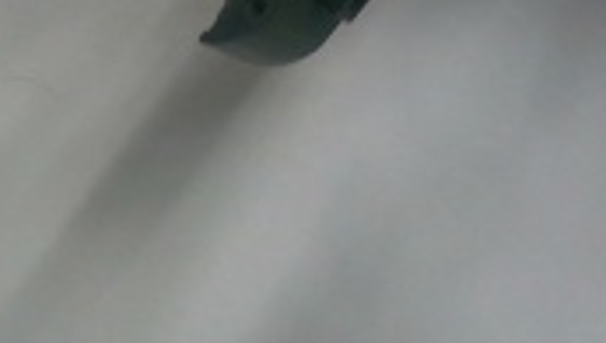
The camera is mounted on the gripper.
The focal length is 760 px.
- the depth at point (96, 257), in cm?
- 20 cm
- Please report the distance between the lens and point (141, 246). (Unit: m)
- 0.20 m
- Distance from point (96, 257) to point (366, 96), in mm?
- 92 mm
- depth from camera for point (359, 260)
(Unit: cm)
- 21 cm
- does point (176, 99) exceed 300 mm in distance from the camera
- no
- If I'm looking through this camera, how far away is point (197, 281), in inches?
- 8 in
